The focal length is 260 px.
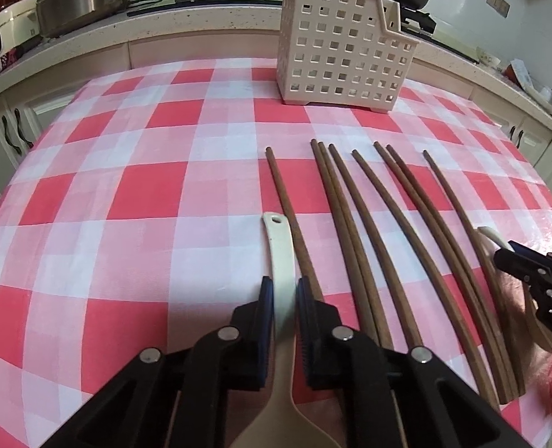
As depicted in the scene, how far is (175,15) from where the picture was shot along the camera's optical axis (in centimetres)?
27.2

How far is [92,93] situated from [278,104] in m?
0.299

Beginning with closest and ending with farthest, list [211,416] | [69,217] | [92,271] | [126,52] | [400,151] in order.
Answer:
[211,416] < [92,271] < [69,217] < [400,151] < [126,52]

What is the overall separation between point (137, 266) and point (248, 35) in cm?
38.1

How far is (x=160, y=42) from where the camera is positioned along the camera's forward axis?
1.030ft

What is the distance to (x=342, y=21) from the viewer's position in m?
0.185

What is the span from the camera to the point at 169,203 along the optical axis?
0.167m

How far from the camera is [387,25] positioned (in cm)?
23.1

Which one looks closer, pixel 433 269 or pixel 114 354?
pixel 114 354

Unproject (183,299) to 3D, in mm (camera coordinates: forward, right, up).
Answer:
(129, -50, -41)

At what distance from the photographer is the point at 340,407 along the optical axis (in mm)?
99

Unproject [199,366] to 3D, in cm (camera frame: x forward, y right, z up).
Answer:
(6.2, -2.2, -4.0)

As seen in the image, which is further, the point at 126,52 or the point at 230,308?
the point at 126,52

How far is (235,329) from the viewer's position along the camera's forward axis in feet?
0.262

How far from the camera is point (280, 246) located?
0.151 m

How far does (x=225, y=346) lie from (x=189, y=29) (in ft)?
1.394

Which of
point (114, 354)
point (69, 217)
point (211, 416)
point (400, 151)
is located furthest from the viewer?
point (400, 151)

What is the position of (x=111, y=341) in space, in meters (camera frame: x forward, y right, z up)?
(0.108, -0.090, -0.064)

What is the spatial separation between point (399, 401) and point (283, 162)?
0.180 m

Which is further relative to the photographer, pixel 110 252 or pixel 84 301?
pixel 110 252

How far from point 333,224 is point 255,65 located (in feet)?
1.022

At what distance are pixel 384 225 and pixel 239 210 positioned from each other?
0.333ft

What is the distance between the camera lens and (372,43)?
203 mm
